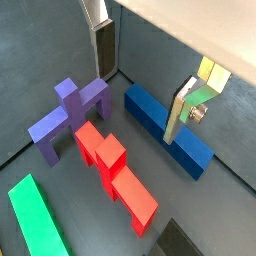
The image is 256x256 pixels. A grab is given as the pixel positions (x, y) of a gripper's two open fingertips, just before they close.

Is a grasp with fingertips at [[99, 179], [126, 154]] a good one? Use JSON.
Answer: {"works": true}

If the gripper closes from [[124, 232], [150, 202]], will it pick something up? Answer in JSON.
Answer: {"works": false, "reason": "off_balance"}

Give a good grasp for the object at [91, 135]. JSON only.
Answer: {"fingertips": [[94, 183], [127, 147]]}

